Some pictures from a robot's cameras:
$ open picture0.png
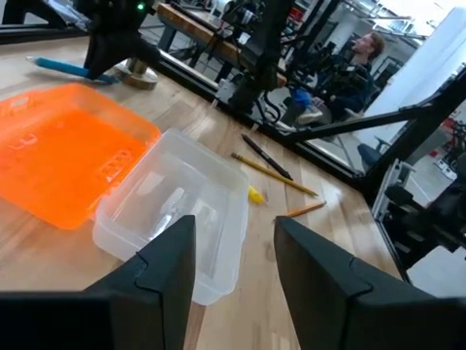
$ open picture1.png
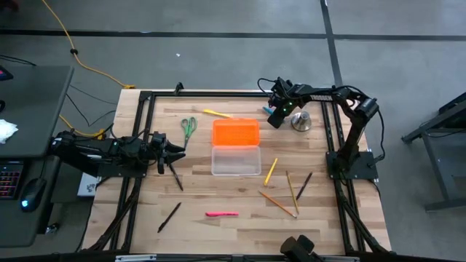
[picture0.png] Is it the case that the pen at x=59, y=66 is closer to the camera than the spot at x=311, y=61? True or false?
True.
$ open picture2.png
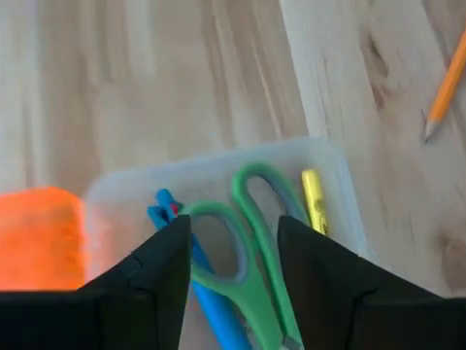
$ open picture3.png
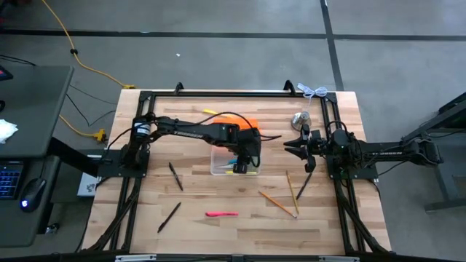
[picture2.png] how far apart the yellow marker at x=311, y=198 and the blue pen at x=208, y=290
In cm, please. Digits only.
7.8
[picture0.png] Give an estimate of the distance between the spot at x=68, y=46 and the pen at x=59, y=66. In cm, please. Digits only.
13.8
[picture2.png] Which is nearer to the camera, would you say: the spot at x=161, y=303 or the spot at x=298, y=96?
spot at x=161, y=303
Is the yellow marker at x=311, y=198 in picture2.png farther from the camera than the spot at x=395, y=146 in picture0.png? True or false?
False.
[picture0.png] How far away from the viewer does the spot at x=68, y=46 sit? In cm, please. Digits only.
56.7
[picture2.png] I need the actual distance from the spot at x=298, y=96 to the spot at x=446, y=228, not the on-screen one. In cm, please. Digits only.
11.8
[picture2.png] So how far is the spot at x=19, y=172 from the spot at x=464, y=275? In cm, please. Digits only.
27.9
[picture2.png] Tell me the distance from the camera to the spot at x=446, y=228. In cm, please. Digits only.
19.3
